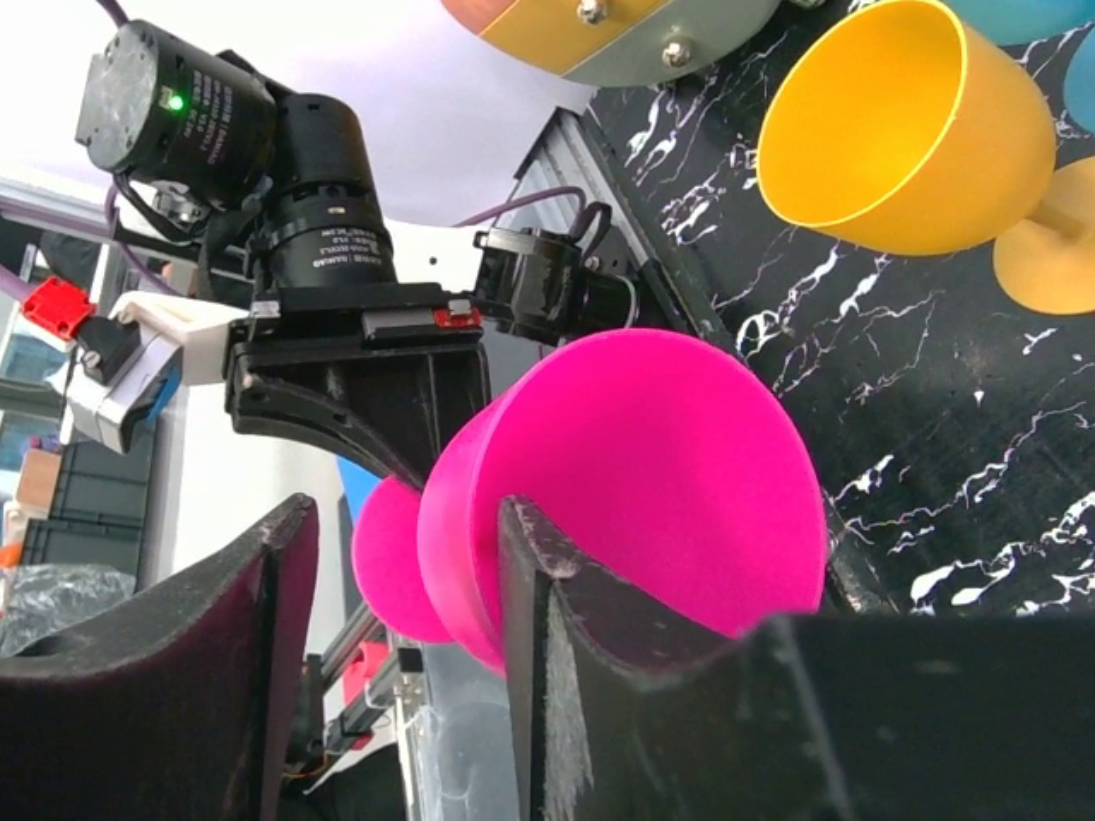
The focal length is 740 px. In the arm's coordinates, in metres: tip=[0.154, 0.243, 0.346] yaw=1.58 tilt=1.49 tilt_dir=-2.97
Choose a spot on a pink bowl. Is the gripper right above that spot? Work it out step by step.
Pink bowl: pixel (384, 539)
Going straight down, the gripper lands at: (680, 556)
Offset right in the picture ≈ -0.136 m
Offset up in the picture ≈ 0.046 m
Picture right, in the arm's axes = (cos(yaw), sin(yaw)) = (cos(1.58), sin(1.58)) = (-0.009, 1.000)
Picture up, in the arm's axes = (-sin(yaw), cos(yaw)) = (-1.000, -0.009)
Move = offset right × picture right + offset up × picture up = -0.136 × (-0.009, 1.000) + 0.046 × (-1.000, -0.009) = (-0.045, -0.136) m
New position = tip + move = (0.154, 0.243) + (-0.045, -0.136) = (0.109, 0.107) m
Distance to move = √((-0.045)² + (-0.136)²) = 0.143 m
Lined up (within 0.02 m)? 0.143 ≥ 0.02, so no
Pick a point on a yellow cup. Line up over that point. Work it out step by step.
Yellow cup: pixel (907, 141)
Going straight down, the gripper lands at: (680, 556)
Offset right in the picture ≈ 0.027 m
Offset up in the picture ≈ 0.201 m
Picture right, in the arm's axes = (cos(yaw), sin(yaw)) = (cos(1.58), sin(1.58)) = (-0.009, 1.000)
Picture up, in the arm's axes = (-sin(yaw), cos(yaw)) = (-1.000, -0.009)
Move = offset right × picture right + offset up × picture up = 0.027 × (-0.009, 1.000) + 0.201 × (-1.000, -0.009) = (-0.201, 0.025) m
New position = tip + move = (0.154, 0.243) + (-0.201, 0.025) = (-0.047, 0.268) m
Distance to move = √((-0.201)² + 0.025²) = 0.203 m
Lined up to begin with (within 0.02 m)? 0.203 ≥ 0.02, so no
